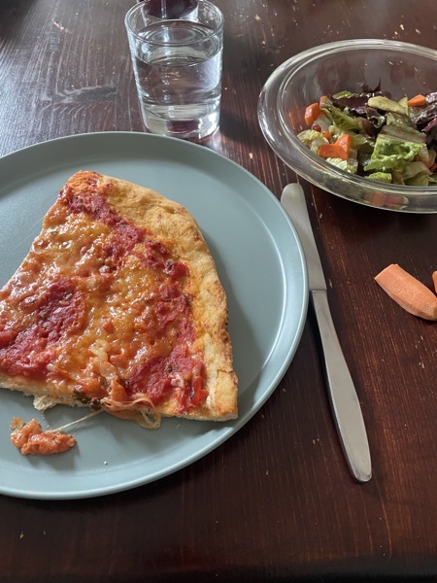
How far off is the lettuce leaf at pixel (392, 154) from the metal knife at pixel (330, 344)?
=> 180 millimeters
